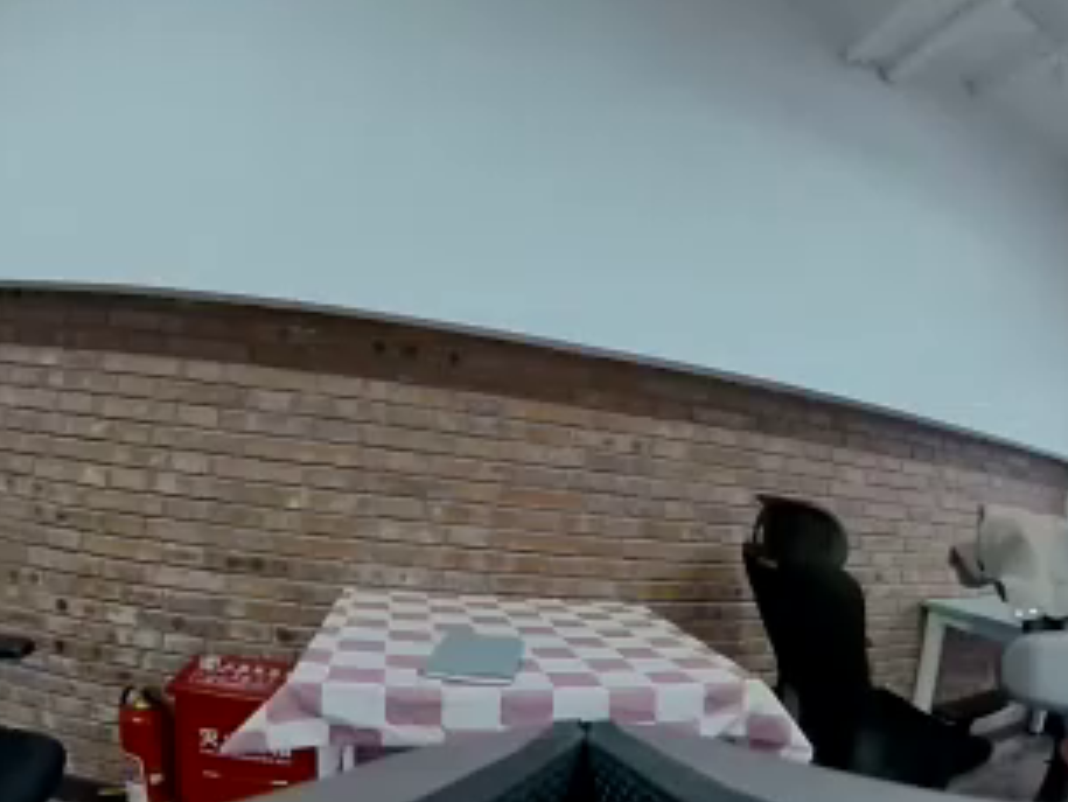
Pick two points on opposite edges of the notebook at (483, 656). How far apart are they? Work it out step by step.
Physical size ≈ 16.0 cm
Opposite edges: (428, 656), (519, 656)
Size in the image = 519 - 428 = 91 px
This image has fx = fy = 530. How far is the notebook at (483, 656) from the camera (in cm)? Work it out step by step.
Distance = focal length · physical size / size in the image = 530 · 16.0 / 91 = 93.2 cm
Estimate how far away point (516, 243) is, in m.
1.256
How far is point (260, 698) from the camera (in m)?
1.012
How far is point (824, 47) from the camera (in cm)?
158.0
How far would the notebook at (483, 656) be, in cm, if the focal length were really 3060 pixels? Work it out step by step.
Distance = focal length · physical size / size in the image = 3060 · 16.0 / 91 = 538.0 cm
